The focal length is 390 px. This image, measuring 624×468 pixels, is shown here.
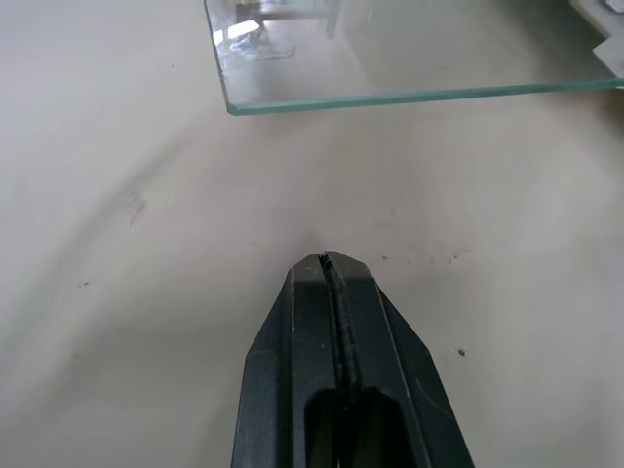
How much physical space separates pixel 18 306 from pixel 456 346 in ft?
0.369

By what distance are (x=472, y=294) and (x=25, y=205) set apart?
0.130m

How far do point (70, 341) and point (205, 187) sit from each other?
53 millimetres

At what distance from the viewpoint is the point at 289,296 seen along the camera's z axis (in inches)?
2.91

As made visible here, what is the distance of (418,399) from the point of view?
0.190 feet

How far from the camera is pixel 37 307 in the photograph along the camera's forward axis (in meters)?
0.095

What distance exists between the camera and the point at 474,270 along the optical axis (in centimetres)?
11.2

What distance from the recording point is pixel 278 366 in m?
0.062

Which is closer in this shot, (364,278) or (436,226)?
(364,278)

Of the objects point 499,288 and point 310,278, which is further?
point 499,288

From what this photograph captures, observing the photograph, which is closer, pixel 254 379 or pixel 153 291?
pixel 254 379

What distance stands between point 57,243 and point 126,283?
0.93 inches

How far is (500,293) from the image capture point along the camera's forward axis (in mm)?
109

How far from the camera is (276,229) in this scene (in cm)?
11.1

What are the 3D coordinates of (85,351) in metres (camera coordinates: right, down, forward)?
(-0.053, 0.028, 0.092)

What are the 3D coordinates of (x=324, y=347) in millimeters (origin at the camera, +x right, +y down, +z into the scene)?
(3, 18, 63)

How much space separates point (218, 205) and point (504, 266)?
8.6 cm

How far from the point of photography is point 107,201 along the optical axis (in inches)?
4.37

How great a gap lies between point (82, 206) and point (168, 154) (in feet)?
0.095

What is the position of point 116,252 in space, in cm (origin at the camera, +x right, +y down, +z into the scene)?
(-5.2, 0.5, 10.4)

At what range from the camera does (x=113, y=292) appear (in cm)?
9.9
